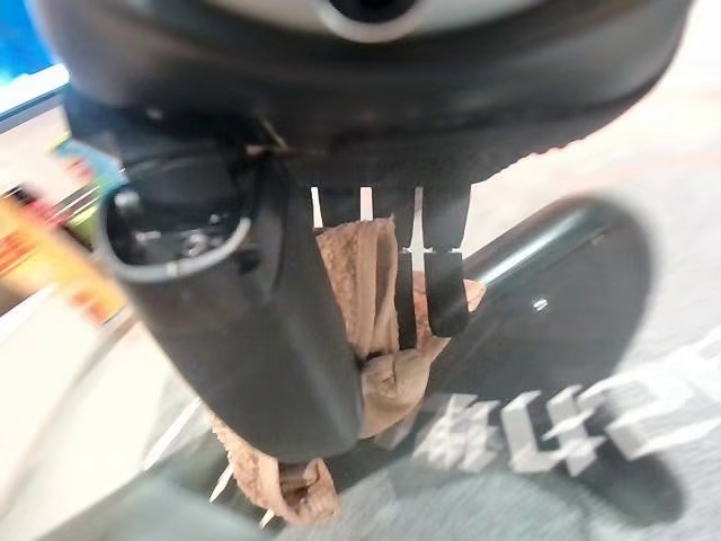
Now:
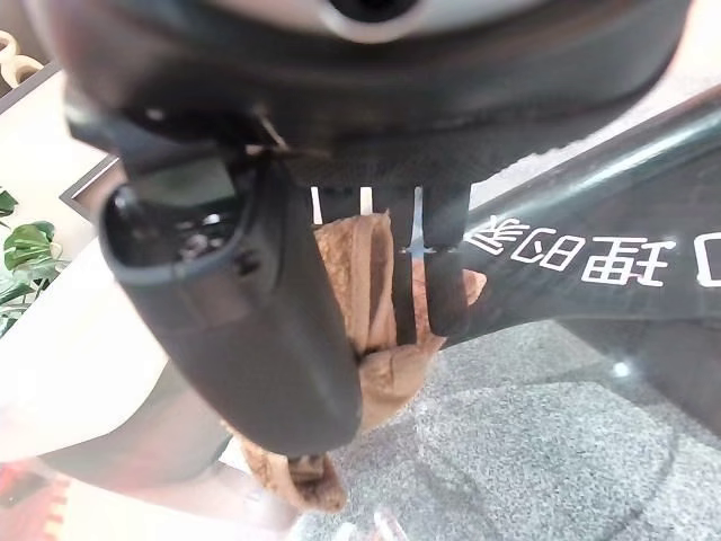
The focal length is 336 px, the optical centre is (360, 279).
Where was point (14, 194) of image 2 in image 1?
out of view
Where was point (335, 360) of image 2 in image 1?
on the gripper
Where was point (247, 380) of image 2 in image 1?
on the gripper
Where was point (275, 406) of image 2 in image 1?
on the gripper
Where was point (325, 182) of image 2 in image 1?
on the gripper
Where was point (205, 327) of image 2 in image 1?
on the gripper
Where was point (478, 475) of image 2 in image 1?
out of view
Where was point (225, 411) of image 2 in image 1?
on the gripper
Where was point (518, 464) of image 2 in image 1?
out of view
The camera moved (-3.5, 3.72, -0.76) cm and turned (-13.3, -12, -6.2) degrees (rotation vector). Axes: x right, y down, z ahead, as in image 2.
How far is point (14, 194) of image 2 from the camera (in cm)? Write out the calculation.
Same point in image 1: out of view, so can't triangulate
Estimated depth ≈ 112.2 cm
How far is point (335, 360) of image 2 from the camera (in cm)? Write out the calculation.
Same point in image 1: it moves with the camera, so can't triangulate
Estimated depth ≈ 7.3 cm
